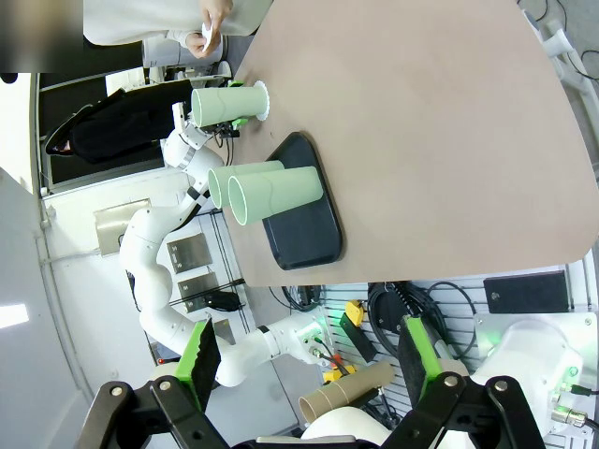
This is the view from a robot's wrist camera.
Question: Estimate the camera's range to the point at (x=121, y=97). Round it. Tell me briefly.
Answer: The camera is separated from the point at (x=121, y=97) by 213 cm.

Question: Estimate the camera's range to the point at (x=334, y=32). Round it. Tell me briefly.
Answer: The camera is separated from the point at (x=334, y=32) by 47 cm.

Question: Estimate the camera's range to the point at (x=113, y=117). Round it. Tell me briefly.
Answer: The camera is separated from the point at (x=113, y=117) by 207 cm.

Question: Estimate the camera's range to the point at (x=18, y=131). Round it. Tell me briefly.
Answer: The camera is separated from the point at (x=18, y=131) by 295 cm.

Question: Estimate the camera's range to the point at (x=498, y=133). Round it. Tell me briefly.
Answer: The camera is separated from the point at (x=498, y=133) by 30 cm.

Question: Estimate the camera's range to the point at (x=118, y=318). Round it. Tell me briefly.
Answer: The camera is separated from the point at (x=118, y=318) by 378 cm.

